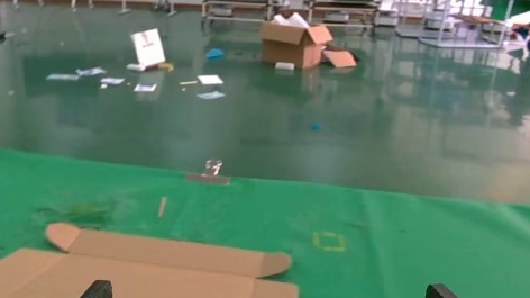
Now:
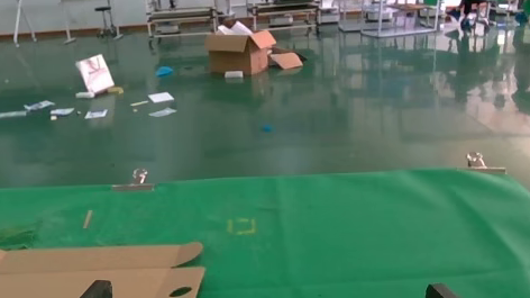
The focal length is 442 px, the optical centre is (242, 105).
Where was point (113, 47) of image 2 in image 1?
[166, 23]
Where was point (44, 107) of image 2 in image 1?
[95, 74]
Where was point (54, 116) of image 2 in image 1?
[104, 84]
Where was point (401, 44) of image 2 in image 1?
[459, 57]
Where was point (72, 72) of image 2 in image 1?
[124, 43]
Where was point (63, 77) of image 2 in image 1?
[114, 46]
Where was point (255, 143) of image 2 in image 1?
[300, 139]
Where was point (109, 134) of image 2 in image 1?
[154, 109]
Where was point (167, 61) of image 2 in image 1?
[217, 43]
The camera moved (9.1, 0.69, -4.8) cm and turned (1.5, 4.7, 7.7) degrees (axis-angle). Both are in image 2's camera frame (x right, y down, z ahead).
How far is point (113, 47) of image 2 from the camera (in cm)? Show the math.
In image 1: (166, 23)
Lens distortion: small
With the camera's turn undone = (166, 23) rotated by (-1.5, -4.7, -7.7) degrees = (119, 47)
Parallax in x = 119 - 113 = 6 px, too small to triangulate
Depth by eye ≈ 604.2 cm
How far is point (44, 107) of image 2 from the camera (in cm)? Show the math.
In image 1: (95, 74)
Lens distortion: small
With the camera's turn undone = (95, 74) rotated by (-1.5, -4.7, -7.7) degrees = (52, 108)
Parallax in x = 52 - 44 = 8 px, too small to triangulate
Depth by eye ≈ 386.6 cm
